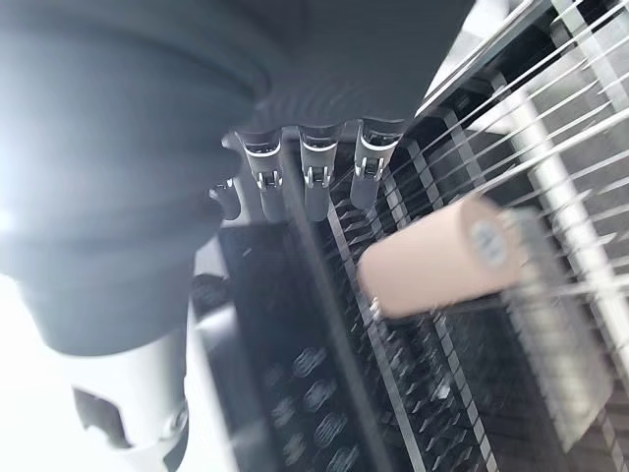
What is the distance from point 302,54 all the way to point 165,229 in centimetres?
4.4

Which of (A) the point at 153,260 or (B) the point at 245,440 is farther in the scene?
(B) the point at 245,440

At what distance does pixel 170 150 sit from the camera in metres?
0.050

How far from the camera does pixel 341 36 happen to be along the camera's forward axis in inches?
2.38

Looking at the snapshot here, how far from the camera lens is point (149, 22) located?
39mm

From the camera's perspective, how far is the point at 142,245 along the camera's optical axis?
54mm

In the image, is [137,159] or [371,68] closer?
[137,159]

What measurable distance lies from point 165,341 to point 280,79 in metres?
0.063

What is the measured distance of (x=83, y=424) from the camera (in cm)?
7.3

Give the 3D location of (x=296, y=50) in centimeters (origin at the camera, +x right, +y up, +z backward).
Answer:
(-0.1, 4.0, -6.2)

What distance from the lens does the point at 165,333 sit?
6.8 centimetres

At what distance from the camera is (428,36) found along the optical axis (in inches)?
2.47

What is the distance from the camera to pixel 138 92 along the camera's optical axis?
4.4 centimetres

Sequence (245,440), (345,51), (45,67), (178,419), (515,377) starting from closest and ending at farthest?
1. (45,67)
2. (345,51)
3. (178,419)
4. (245,440)
5. (515,377)

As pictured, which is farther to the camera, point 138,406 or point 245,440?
point 245,440

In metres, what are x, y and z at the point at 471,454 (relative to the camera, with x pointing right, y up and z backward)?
(0.201, -0.236, -0.365)

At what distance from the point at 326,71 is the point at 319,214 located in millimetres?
119

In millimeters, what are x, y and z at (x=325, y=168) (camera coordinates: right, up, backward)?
(14, 43, -158)

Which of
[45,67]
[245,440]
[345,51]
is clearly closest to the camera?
[45,67]

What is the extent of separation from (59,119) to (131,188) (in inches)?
0.48

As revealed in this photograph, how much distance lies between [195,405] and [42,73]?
192mm

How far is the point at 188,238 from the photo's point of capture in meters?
0.060
